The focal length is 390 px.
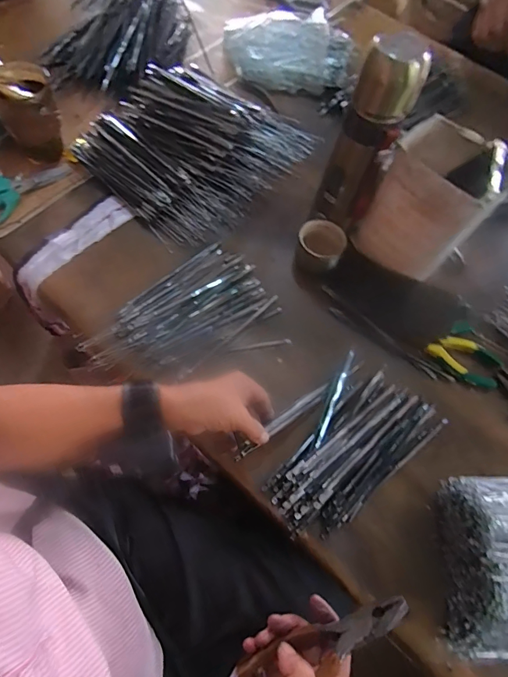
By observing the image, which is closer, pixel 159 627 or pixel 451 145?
pixel 159 627

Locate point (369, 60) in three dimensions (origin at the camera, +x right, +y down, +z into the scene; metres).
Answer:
(0.109, -0.269, 0.444)

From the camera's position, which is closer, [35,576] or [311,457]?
[35,576]

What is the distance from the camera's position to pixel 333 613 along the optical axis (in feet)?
1.048

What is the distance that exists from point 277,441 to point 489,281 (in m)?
0.406

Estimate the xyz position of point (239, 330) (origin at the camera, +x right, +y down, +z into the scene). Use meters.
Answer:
(-0.023, -0.007, 0.542)

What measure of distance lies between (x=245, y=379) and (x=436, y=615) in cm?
31.6

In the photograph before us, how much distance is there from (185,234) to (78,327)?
211 millimetres

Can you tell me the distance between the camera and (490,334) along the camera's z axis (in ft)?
1.852

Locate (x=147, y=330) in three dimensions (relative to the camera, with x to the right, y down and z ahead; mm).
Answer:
(-144, -8, 515)

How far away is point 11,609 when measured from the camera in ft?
0.713

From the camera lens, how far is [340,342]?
1.814ft

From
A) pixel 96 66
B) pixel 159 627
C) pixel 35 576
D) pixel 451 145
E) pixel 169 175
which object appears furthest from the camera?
pixel 96 66

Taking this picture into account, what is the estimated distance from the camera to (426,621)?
40.4 centimetres

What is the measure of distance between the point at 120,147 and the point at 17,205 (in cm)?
18.3

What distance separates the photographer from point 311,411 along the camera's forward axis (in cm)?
48.1

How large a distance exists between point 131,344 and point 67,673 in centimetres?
35.2

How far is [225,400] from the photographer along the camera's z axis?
0.392 m

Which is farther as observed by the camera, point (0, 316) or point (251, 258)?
point (0, 316)

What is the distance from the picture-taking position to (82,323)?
51.8cm

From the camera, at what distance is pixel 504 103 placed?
83.5 centimetres

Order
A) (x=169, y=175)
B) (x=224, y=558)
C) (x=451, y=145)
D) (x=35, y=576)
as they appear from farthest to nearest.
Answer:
(x=169, y=175) → (x=451, y=145) → (x=224, y=558) → (x=35, y=576)

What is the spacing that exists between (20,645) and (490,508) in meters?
0.416
